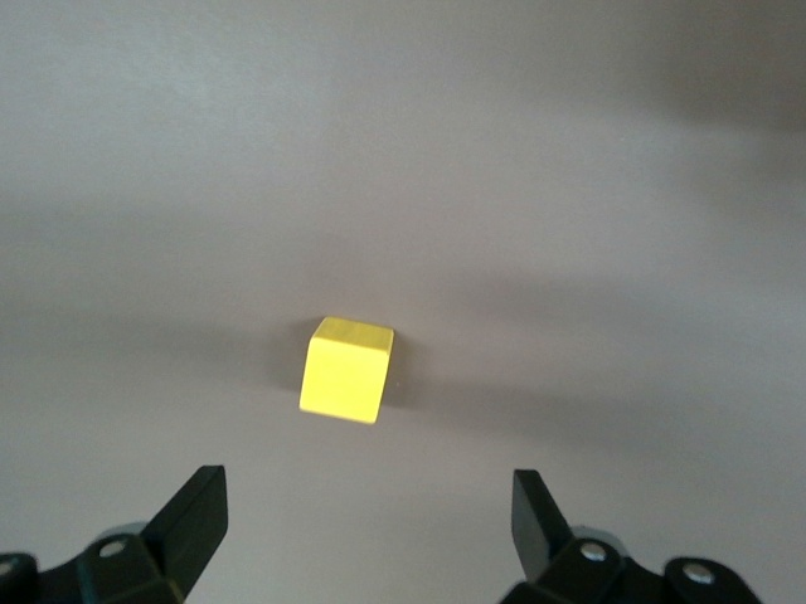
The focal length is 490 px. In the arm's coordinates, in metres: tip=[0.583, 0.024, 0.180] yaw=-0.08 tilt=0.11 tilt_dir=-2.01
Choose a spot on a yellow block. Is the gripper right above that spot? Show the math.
Yellow block: at (348, 351)
Going straight down, the gripper lands at: (397, 336)
Error right in the picture ~ -0.028 m
Error up in the picture ~ 0.002 m
Picture right, in the arm's axes = (cos(yaw), sin(yaw)) = (cos(-0.08), sin(-0.08)) = (0.997, -0.080)
Picture up, in the arm's axes = (-sin(yaw), cos(yaw)) = (0.080, 0.997)
Move = error right * picture right + error up * picture up = -0.028 * (0.997, -0.080) + 0.002 * (0.080, 0.997) = (-0.028, 0.004) m
Goal = tip + move = (0.583, 0.024) + (-0.028, 0.004) = (0.555, 0.028) m
Length of the move = sqrt((-0.028)**2 + 0.004**2) = 0.028 m
Lined up (within 0.02 m)? 0.028 >= 0.02, so no
